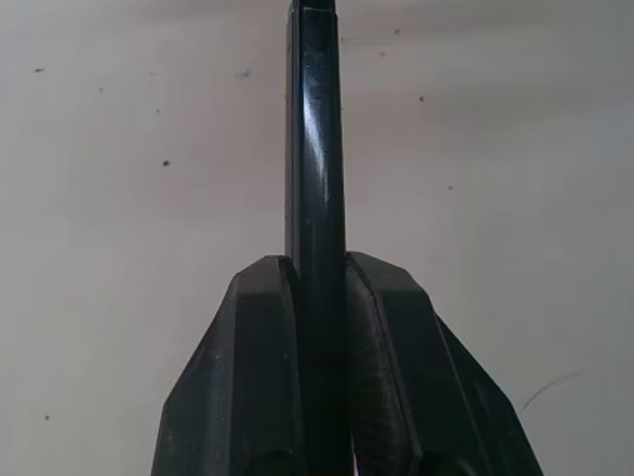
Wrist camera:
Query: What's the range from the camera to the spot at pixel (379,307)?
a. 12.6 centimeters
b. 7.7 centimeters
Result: b. 7.7 centimeters
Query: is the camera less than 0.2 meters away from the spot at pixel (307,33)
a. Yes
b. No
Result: a. Yes
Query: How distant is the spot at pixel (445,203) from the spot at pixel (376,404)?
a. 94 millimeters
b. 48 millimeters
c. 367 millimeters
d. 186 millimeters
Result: a. 94 millimeters
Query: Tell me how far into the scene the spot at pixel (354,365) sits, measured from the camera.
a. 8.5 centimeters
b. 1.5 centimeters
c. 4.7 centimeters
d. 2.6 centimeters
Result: a. 8.5 centimeters
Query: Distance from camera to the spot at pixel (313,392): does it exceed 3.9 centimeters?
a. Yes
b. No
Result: a. Yes
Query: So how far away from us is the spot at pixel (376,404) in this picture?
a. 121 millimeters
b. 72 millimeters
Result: b. 72 millimeters
